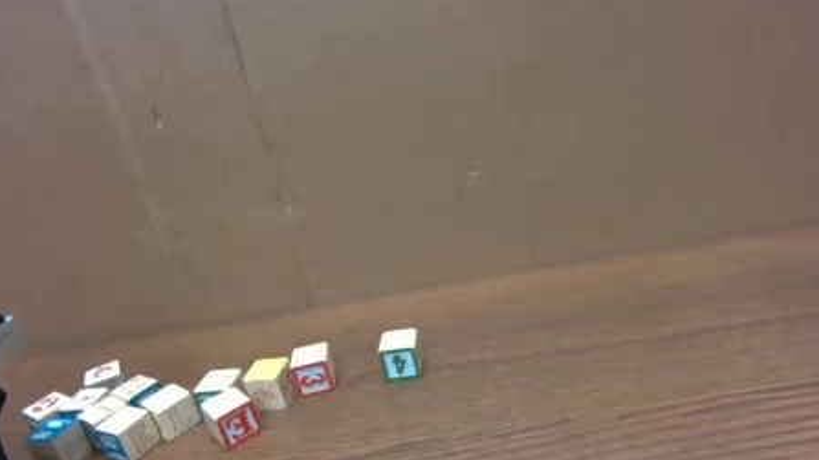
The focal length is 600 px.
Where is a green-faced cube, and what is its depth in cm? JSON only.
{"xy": [400, 361], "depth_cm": 47.8}
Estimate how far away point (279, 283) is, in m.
0.645
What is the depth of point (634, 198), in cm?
59.6
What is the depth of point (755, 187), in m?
0.587
